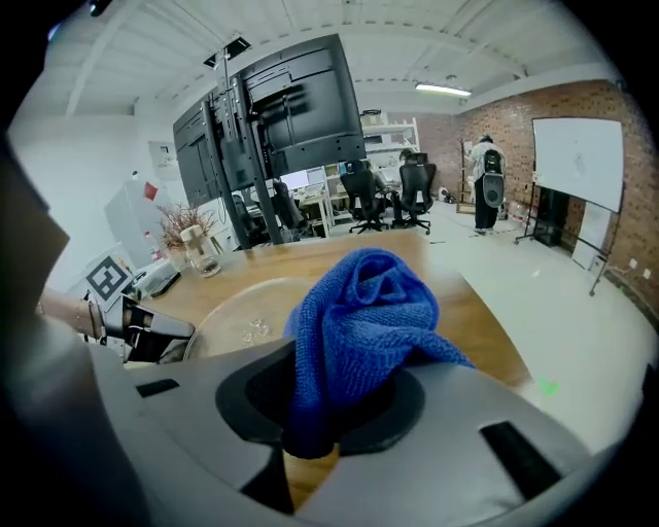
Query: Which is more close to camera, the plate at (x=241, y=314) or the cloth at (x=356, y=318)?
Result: the cloth
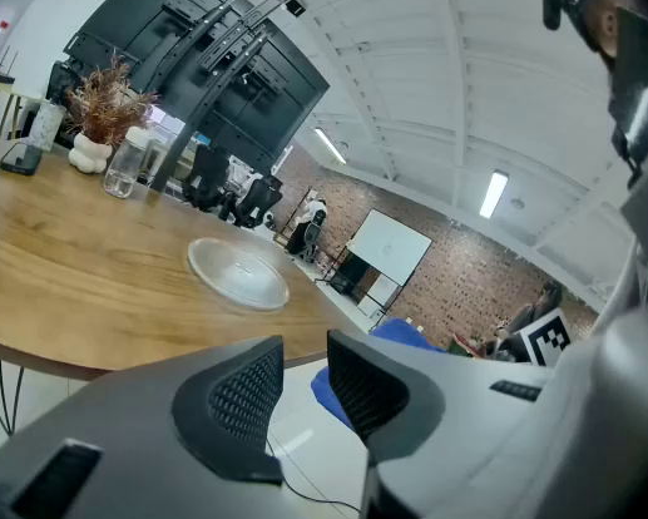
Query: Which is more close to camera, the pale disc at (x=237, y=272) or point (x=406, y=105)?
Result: the pale disc at (x=237, y=272)
